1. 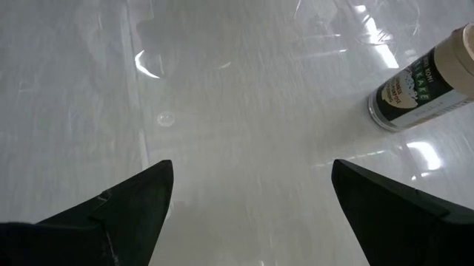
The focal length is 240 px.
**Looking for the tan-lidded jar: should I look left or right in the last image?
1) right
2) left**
1)

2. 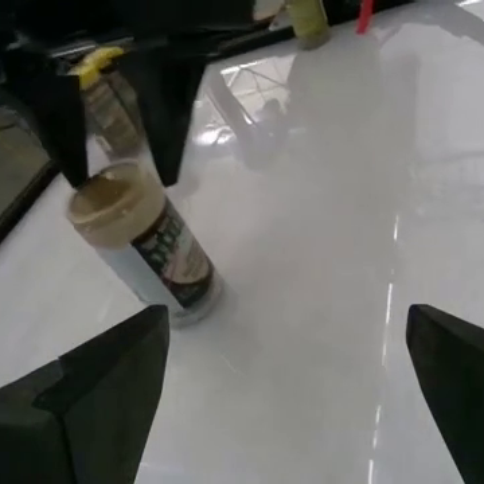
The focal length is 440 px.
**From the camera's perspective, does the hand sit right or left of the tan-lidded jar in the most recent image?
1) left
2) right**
2)

